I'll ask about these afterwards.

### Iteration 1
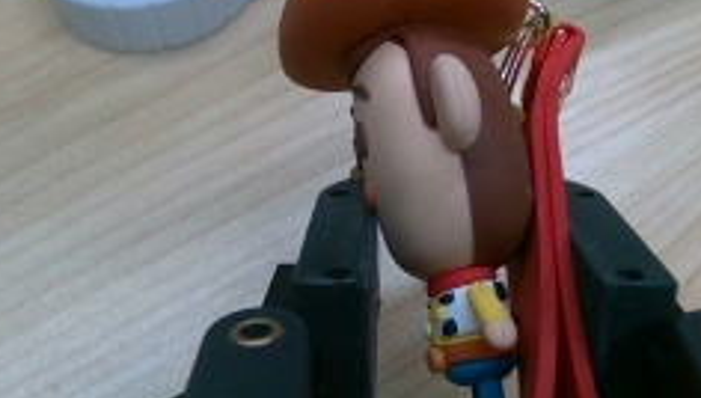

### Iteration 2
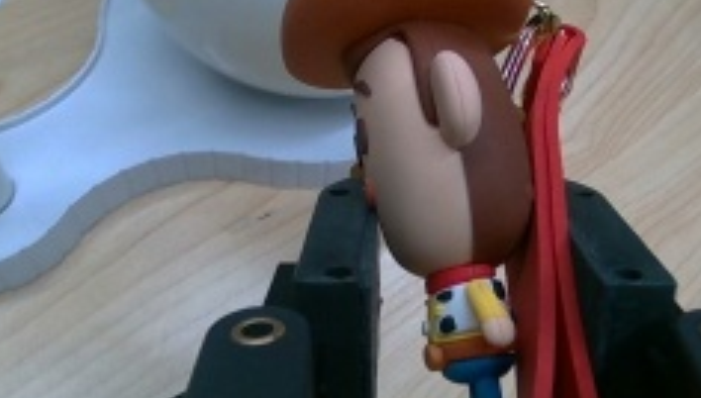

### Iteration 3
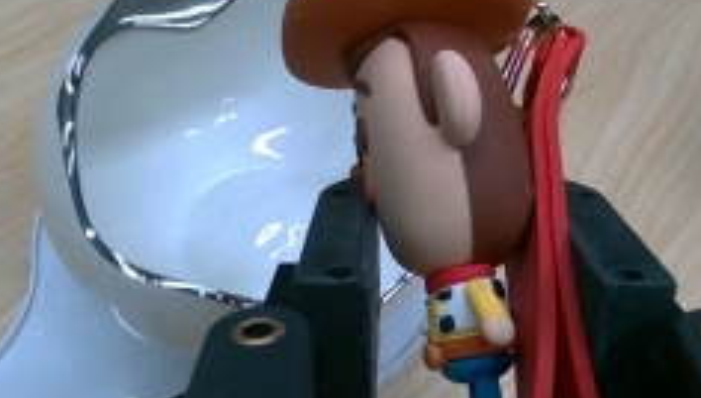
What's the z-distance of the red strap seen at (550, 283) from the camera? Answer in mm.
83 millimeters
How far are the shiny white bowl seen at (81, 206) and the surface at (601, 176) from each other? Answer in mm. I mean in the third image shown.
250 millimeters
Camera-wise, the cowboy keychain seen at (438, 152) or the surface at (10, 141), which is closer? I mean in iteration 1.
the cowboy keychain seen at (438, 152)
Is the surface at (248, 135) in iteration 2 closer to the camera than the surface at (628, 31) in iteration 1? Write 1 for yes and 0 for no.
0
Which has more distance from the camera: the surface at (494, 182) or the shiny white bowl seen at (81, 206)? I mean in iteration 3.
the shiny white bowl seen at (81, 206)
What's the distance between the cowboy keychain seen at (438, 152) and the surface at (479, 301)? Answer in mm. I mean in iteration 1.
21 millimeters
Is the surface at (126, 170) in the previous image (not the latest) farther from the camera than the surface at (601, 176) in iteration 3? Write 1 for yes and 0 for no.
0
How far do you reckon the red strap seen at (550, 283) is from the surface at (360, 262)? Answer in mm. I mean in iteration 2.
25 millimeters
